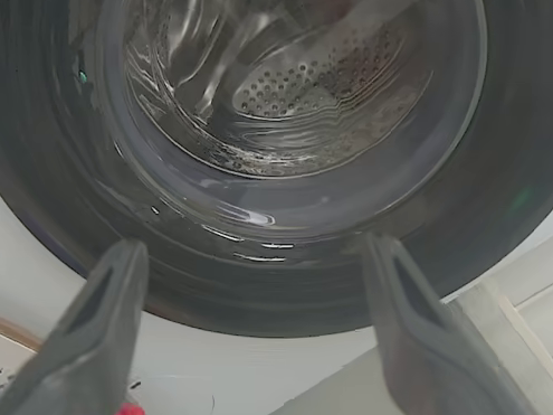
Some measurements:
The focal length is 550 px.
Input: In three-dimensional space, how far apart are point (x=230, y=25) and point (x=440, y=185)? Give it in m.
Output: around 0.225 m
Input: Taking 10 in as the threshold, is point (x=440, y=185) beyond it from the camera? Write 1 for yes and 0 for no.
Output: 1
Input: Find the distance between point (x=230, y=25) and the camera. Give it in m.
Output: around 0.459 m
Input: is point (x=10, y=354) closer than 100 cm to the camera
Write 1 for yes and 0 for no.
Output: 1
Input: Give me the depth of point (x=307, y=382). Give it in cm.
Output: around 66.2 cm
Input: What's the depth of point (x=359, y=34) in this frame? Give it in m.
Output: around 0.458 m
